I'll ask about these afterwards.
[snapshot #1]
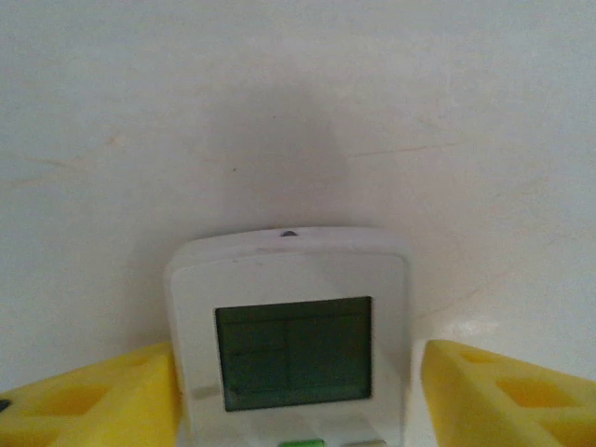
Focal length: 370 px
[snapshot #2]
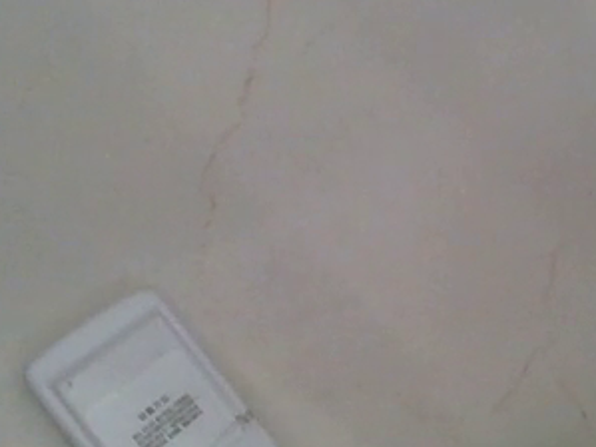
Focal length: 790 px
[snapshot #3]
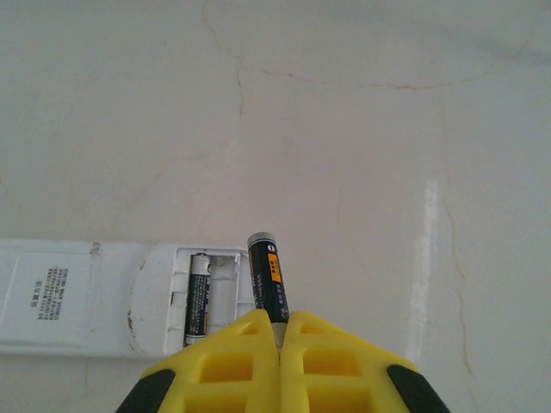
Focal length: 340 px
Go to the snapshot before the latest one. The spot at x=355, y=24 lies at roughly 38.3 cm from the camera.
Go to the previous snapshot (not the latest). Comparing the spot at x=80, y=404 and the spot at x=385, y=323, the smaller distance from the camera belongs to the spot at x=80, y=404.
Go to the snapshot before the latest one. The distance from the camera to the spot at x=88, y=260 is 31.2 cm.
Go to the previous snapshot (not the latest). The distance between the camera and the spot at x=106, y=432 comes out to 27.6 cm.
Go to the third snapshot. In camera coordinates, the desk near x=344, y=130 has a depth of 21.1 cm.
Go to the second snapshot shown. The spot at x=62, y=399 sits 27.6 cm from the camera.
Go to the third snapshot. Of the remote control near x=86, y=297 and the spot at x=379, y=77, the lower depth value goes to the remote control near x=86, y=297.
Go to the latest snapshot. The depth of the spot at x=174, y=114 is 21.0 cm.
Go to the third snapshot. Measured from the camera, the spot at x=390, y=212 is 19.6 cm away.
